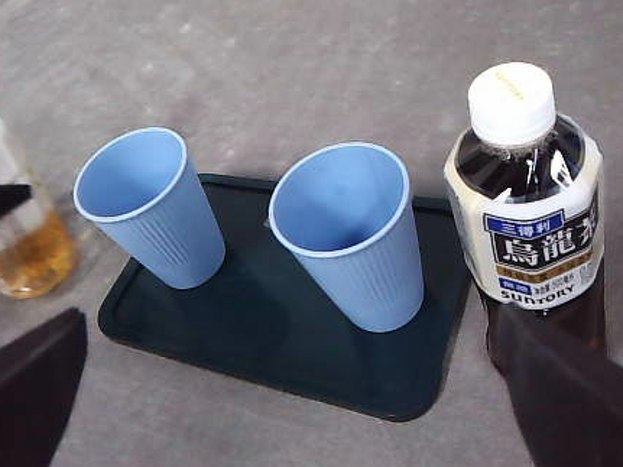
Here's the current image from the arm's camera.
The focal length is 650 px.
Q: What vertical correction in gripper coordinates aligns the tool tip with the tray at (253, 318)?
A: 0.19 metres down
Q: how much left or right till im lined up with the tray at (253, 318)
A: 0.03 metres to the left
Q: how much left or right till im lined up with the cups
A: 0.09 metres to the left
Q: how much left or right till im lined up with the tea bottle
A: 0.20 metres to the left
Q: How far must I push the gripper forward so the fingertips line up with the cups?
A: 0.27 metres
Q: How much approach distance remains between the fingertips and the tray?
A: 0.28 metres
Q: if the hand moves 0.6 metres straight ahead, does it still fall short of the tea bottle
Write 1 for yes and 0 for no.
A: 0
